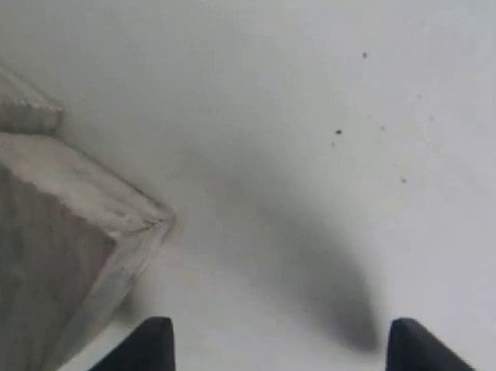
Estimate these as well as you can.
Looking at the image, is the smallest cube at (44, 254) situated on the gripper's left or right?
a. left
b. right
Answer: a
